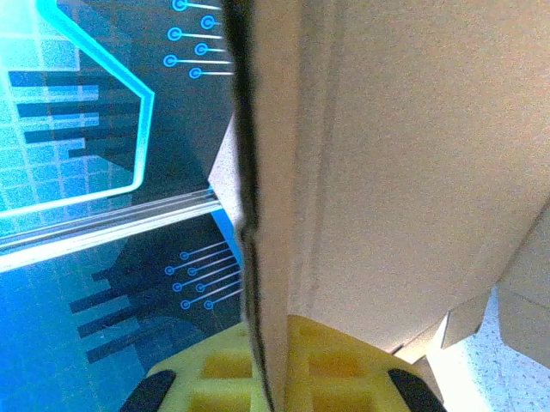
further back: the spot at pixel (128, 91) or the spot at pixel (487, 340): the spot at pixel (128, 91)
the spot at pixel (98, 52) camera depth: 37.3cm
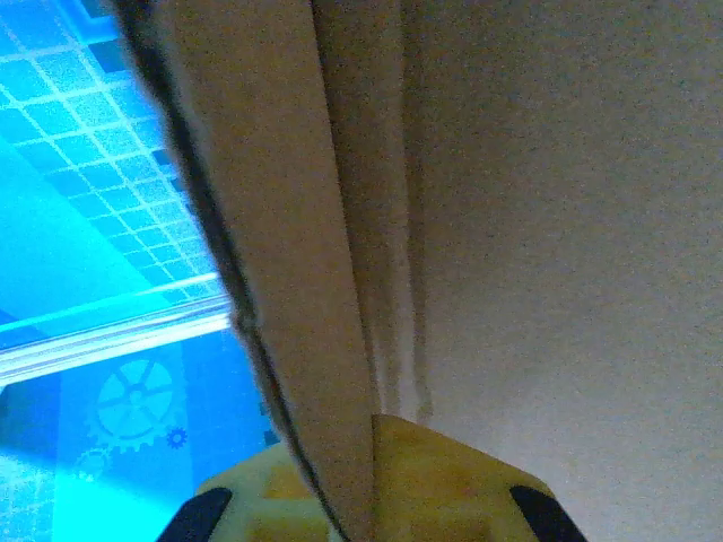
further back: the spot at pixel (80, 295) or the spot at pixel (519, 484): the spot at pixel (80, 295)
the spot at pixel (175, 314) camera depth: 69.7cm
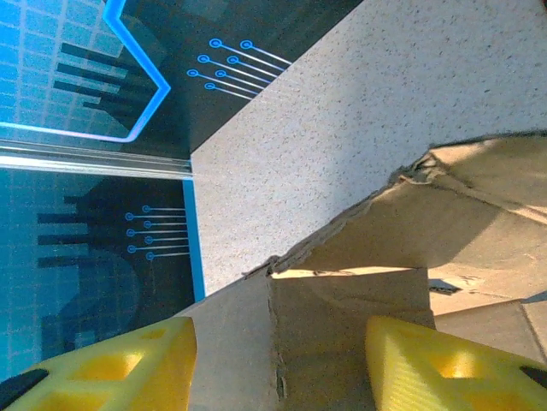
further back: the spot at pixel (271, 316) or the spot at pixel (202, 193): the spot at pixel (202, 193)
the spot at pixel (81, 290) camera depth: 65.7cm
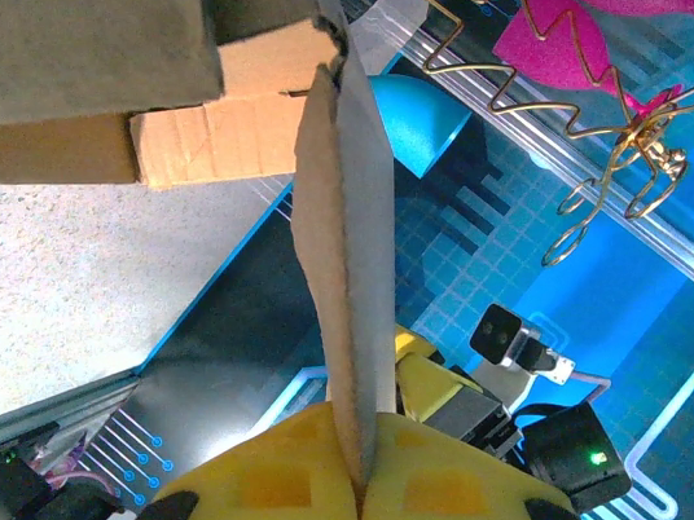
further back: the spot at pixel (638, 349) or the spot at pixel (544, 465): the spot at pixel (638, 349)
the spot at pixel (589, 502) camera depth: 38.4cm
